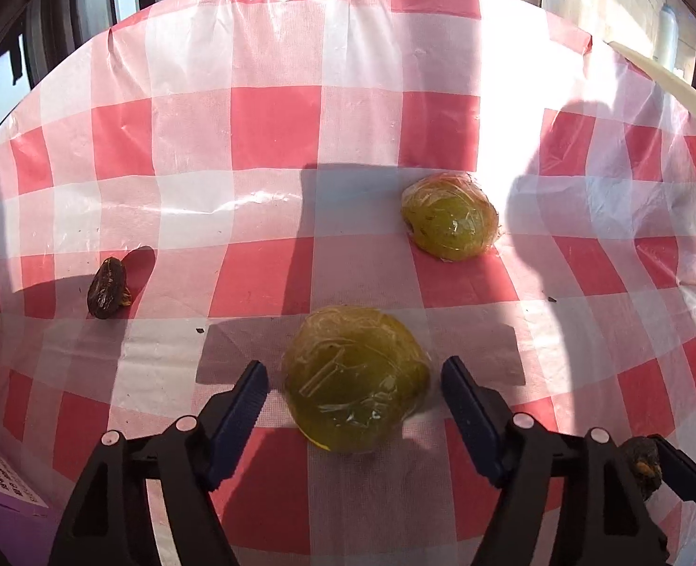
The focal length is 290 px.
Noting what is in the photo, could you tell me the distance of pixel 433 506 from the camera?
0.279 feet

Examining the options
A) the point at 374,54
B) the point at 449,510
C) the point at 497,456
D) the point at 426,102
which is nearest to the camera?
the point at 497,456

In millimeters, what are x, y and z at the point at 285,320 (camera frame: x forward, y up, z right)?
(142, -19, -31)

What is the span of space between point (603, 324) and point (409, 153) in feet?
0.558

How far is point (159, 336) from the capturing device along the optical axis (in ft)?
0.451

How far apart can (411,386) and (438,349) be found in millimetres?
35

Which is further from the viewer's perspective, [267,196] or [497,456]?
[267,196]

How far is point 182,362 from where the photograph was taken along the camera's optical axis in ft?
0.419

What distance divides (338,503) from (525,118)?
24.8cm

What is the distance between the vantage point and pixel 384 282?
0.505 ft

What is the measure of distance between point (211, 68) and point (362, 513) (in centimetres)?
23.0

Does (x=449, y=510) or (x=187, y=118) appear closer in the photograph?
(x=449, y=510)

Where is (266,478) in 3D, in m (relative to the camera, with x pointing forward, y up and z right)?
(0.095, -0.078, -0.034)

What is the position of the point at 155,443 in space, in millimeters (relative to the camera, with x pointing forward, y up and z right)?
(60, -45, -56)

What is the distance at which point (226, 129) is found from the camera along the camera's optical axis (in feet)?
0.490

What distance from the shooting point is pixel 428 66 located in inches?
5.38

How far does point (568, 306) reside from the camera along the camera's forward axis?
5.44 inches

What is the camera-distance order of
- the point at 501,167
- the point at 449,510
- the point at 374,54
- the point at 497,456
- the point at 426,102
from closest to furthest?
the point at 497,456 → the point at 449,510 → the point at 374,54 → the point at 426,102 → the point at 501,167

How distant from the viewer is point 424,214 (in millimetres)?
157

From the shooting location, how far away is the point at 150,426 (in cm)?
10.5

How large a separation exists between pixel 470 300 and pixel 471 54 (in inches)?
6.08

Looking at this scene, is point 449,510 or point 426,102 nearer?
point 449,510

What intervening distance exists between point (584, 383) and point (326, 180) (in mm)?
197
